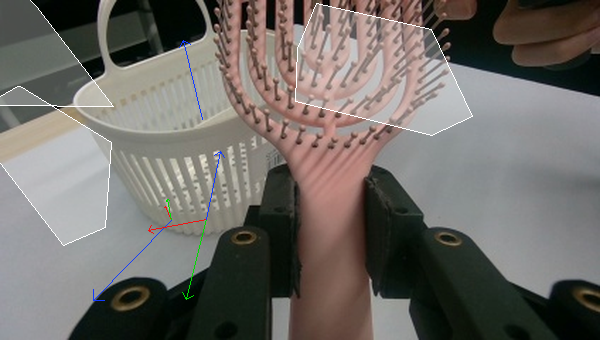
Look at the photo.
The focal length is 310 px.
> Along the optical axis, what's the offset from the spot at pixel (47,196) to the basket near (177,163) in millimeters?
-75 mm.
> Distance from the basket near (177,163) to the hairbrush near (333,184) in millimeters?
131 mm.
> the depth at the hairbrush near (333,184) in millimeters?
86 mm.
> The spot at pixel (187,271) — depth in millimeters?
213 mm.
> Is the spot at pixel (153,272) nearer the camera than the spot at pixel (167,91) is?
Yes.
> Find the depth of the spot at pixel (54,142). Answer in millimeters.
316 mm.
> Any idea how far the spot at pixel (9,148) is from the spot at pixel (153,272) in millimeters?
244 mm.
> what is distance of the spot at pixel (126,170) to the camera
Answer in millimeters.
193 mm.
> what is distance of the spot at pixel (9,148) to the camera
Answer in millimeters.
316 mm.
